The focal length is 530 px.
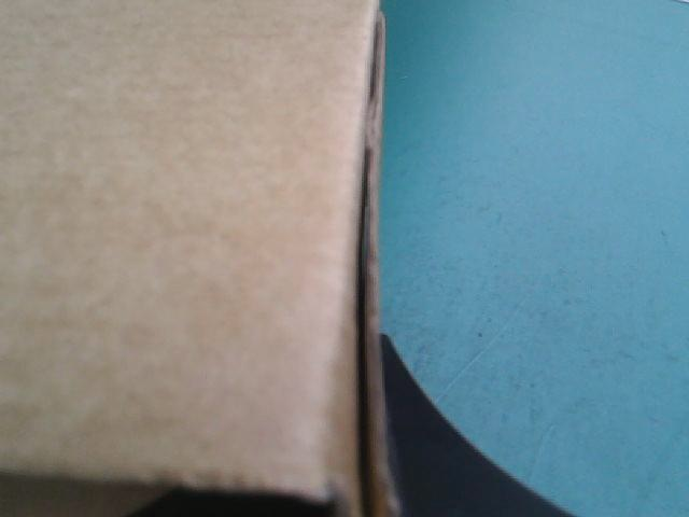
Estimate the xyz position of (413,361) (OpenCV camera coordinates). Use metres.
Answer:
(0.033, 0.060, 0.249)

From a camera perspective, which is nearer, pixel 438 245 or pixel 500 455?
pixel 500 455

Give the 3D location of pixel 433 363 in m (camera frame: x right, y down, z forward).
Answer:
(0.042, 0.061, 0.248)

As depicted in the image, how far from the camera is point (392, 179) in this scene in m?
0.30

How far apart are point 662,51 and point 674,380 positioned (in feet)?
0.76

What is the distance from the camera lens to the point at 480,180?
30.4 cm

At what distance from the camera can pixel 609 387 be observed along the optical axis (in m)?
0.24

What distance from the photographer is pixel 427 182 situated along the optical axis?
304mm

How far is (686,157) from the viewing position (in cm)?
31.0

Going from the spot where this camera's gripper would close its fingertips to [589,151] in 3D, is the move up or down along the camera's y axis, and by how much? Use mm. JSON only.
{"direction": "up", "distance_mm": 80}

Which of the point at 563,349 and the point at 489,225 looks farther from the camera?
the point at 489,225

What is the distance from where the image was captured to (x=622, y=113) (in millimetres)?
330

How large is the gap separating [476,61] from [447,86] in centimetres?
3.2

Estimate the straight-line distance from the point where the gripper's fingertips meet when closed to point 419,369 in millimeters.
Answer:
133

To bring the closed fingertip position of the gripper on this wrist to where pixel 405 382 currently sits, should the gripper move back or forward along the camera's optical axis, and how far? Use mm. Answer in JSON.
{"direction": "back", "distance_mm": 26}

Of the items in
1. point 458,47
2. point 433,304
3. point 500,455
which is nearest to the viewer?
point 500,455

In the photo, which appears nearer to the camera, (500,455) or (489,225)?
(500,455)

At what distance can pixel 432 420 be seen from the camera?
8.5 cm

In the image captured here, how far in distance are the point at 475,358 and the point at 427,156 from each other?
0.12 m

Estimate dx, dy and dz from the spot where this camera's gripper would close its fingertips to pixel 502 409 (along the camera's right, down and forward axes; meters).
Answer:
(0.069, 0.046, 0.114)

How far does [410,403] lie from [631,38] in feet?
1.22

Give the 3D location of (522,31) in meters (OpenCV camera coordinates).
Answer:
(0.125, -0.140, 0.372)

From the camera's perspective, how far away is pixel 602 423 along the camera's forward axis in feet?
0.76

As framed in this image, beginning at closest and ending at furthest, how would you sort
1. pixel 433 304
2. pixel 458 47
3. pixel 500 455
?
pixel 500 455
pixel 433 304
pixel 458 47

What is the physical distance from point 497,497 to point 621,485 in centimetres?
19.7

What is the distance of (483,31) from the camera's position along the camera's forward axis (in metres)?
0.37
